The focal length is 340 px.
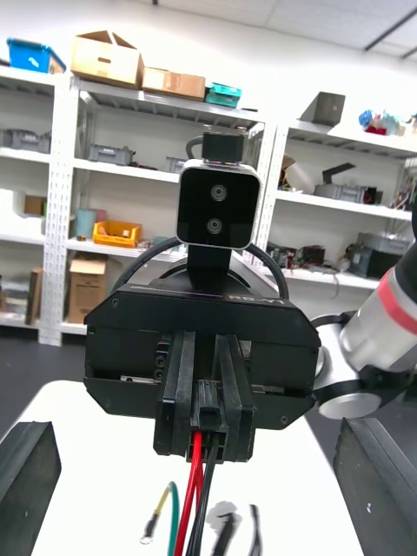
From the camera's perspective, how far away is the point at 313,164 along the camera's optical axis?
9.328ft

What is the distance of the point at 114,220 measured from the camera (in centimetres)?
287.5

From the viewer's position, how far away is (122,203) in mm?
2848

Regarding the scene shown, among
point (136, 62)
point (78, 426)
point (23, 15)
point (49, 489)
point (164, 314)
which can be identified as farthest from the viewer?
point (23, 15)

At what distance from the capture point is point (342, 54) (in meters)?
2.732

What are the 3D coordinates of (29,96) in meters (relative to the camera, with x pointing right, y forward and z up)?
(-1.303, 2.502, 1.338)

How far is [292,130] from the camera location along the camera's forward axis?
2528mm

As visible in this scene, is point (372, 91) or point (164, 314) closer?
point (164, 314)

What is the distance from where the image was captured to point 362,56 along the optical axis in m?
2.752

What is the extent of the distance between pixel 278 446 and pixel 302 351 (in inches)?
30.70

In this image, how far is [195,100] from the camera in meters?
2.165

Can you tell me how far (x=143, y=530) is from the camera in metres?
0.572

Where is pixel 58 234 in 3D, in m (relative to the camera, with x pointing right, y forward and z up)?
(-1.047, 2.419, 0.304)

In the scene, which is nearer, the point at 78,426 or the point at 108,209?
the point at 78,426

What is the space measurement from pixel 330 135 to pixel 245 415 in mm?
2785

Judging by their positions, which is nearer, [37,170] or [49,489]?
[49,489]

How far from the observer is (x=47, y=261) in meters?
2.446

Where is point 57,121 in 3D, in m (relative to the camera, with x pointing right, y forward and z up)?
(-0.977, 2.233, 1.030)

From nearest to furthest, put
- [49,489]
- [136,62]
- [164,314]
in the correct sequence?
[49,489] < [164,314] < [136,62]

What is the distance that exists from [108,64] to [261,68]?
4.156 ft

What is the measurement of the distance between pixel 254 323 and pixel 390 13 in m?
3.182

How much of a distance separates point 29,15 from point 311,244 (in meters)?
2.796

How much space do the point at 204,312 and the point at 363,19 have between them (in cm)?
319.6
